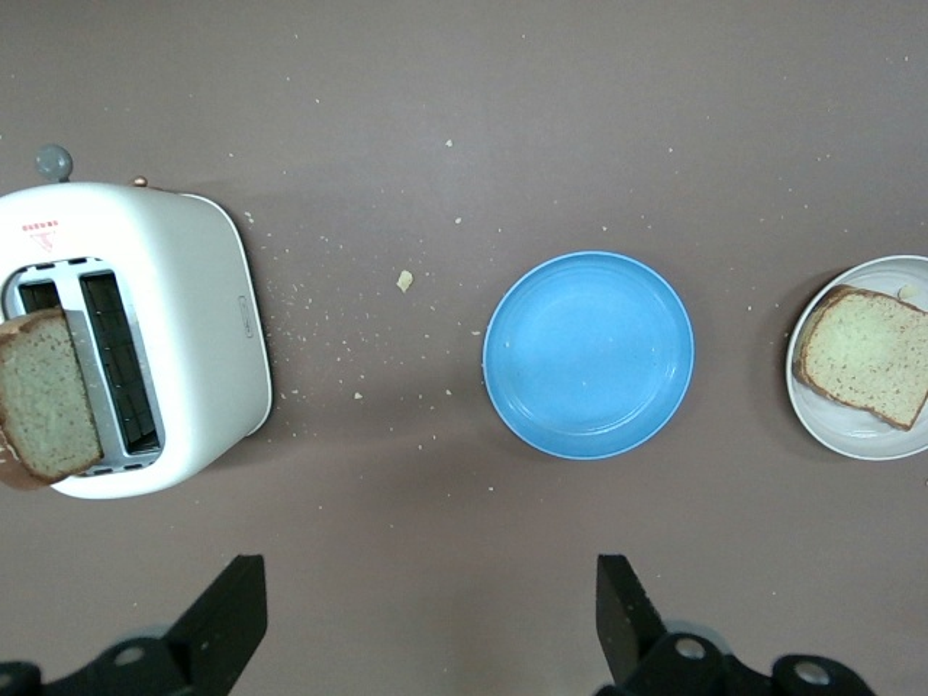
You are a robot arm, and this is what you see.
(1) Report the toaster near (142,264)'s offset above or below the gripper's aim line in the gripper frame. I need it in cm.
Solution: up by 10.4 cm
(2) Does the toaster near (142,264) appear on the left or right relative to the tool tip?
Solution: left
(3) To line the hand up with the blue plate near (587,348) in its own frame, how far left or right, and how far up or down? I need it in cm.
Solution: right by 12.5 cm; up by 3.4 cm
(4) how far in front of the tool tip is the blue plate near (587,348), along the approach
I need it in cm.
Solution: roughly 38.5 cm
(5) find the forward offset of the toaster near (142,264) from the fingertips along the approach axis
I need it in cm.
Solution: roughly 22.0 cm
